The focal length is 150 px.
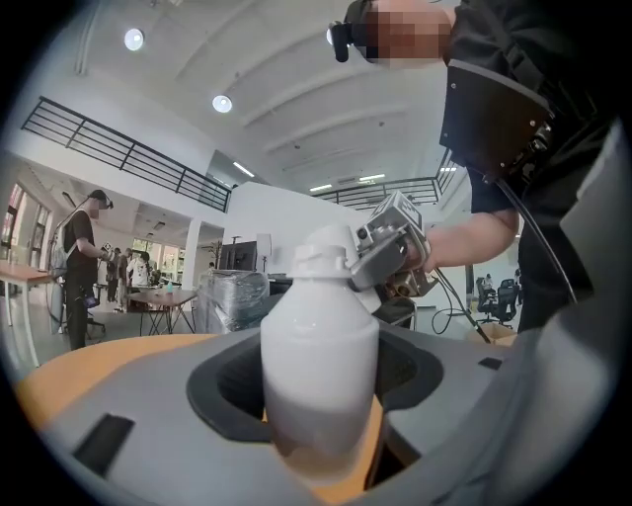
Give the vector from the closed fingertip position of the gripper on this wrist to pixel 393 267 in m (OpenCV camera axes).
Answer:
(0.102, -0.029, 0.087)

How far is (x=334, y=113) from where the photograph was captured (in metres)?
4.714

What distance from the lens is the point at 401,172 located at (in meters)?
7.374

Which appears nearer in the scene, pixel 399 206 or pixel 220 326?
pixel 399 206

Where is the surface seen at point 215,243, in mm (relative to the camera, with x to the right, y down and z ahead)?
(-5694, -360, 7518)

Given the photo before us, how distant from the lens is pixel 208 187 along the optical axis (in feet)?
15.223

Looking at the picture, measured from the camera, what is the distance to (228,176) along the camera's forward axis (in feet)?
22.556

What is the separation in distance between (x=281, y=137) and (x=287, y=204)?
4571 millimetres

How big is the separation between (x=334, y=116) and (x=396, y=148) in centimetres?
339.3

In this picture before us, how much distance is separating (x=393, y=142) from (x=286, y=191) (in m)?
5.747

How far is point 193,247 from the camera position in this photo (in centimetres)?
423.4

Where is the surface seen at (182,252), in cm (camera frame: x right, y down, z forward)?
(-844.9, 16.3, 752.8)

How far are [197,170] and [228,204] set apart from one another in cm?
180.8

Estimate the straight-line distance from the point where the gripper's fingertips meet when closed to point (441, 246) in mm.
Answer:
265

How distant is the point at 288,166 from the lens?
7955 millimetres

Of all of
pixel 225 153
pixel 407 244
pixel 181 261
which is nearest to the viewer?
pixel 407 244

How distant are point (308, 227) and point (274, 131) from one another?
558.9 cm

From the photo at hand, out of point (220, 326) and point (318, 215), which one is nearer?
point (220, 326)

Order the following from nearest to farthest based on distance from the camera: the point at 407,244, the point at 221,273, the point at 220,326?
1. the point at 407,244
2. the point at 220,326
3. the point at 221,273

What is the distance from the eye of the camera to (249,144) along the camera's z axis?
593.9 centimetres

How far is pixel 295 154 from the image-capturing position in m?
7.074

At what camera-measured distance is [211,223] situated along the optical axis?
4.796m

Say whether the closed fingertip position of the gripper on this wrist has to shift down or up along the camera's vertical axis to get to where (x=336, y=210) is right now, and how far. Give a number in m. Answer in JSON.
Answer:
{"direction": "up", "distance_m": 0.982}

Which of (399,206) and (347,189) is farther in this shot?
(347,189)

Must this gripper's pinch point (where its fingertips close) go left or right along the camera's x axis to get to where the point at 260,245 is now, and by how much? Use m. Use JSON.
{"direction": "left", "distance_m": 1.359}

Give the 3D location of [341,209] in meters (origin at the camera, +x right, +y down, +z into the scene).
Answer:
(0.592, -0.968, 3.410)

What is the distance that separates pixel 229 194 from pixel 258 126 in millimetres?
3382
